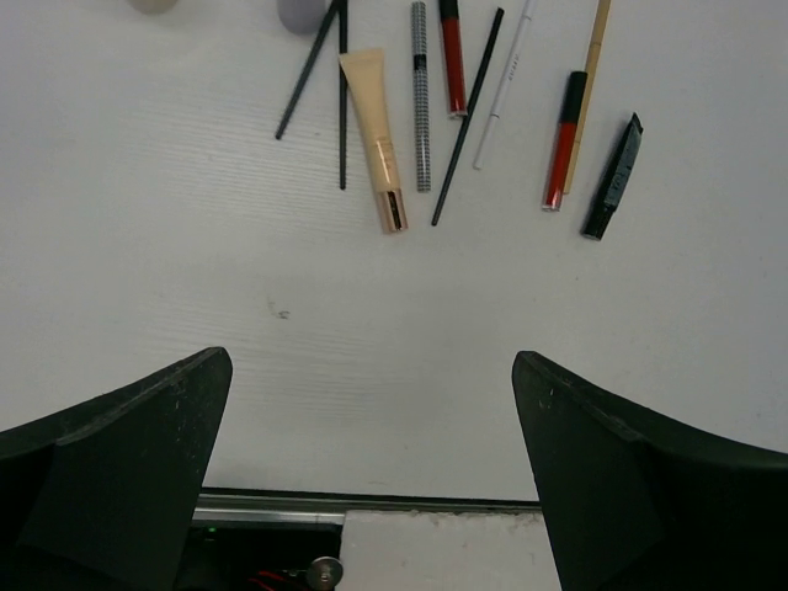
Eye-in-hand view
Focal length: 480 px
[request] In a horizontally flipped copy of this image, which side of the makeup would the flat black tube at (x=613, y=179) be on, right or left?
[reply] left
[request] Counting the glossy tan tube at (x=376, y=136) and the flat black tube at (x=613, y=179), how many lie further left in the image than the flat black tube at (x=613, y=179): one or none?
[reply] one
